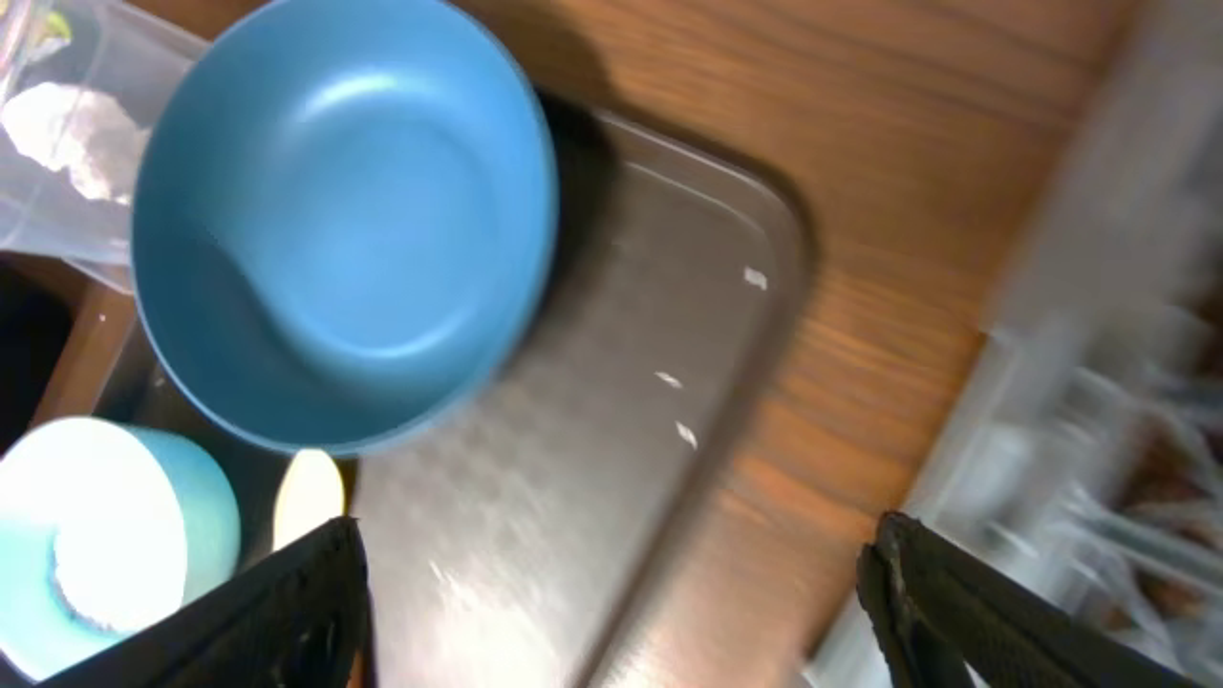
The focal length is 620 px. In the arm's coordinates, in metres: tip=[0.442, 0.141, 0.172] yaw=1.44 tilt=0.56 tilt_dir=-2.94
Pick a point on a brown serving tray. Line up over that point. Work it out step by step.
Brown serving tray: at (520, 507)
Going straight down, the gripper lands at: (689, 459)
Offset right in the image ≈ -0.077 m
Offset up in the image ≈ -0.024 m
Image right, in the arm's axes = (cos(yaw), sin(yaw)) = (cos(1.44), sin(1.44)) = (0.130, 0.991)
Image up, in the arm's axes = (-sin(yaw), cos(yaw)) = (-0.991, 0.130)
Move = offset right × image right + offset up × image up = -0.077 × (0.130, 0.991) + (-0.024) × (-0.991, 0.130) = (0.014, -0.079) m
New position = tip + move = (0.442, 0.141) + (0.014, -0.079) = (0.456, 0.062) m
Distance to move = √(0.014² + (-0.079)²) = 0.080 m
Lined up before moving (within 0.02 m)? 0.080 ≥ 0.02, so no
